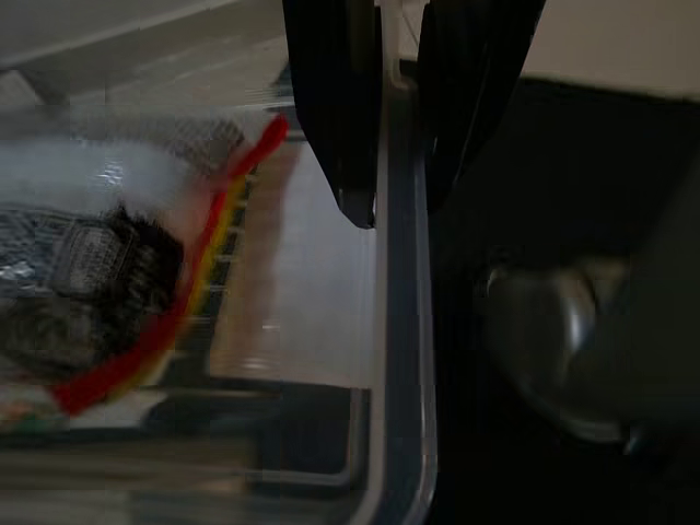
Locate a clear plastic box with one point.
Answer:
(404,361)

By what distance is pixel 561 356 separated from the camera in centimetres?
28.6

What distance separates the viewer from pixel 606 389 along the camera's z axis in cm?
26.2

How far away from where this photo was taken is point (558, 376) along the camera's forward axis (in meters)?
0.287

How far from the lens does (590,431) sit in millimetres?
272

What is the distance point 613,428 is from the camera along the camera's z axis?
26.6cm

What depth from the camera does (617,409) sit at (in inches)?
10.21

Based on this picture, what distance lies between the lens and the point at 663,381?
235 millimetres

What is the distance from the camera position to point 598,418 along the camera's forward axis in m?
0.267
